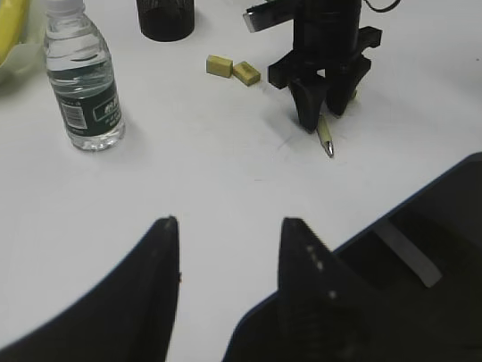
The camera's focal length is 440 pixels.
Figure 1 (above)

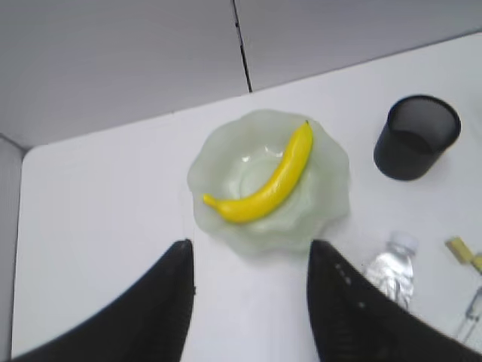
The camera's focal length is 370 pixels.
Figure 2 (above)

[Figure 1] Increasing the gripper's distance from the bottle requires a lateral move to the right.
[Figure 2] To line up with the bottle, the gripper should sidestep right.
